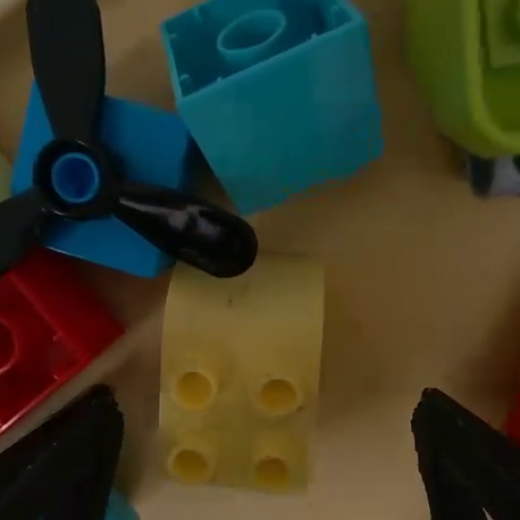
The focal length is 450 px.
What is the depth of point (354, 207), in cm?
10.3
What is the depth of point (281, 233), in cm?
10.5
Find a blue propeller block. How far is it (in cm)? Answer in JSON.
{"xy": [148, 139], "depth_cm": 8.3}
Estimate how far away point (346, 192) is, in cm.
10.3
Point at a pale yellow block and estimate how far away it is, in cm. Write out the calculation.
Location: (242, 337)
Opposite edges: (162, 365), (318, 376)
Apparent size = sqrt((318 - 162)^2 + (376 - 365)^2) = 156 px
Actual size ≈ 3.1 cm
Depth = focal length * actual size / apparent size = 450 * 3.1 / 156 = 8.9 cm
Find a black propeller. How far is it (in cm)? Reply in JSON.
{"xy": [80, 184], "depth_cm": 7.9}
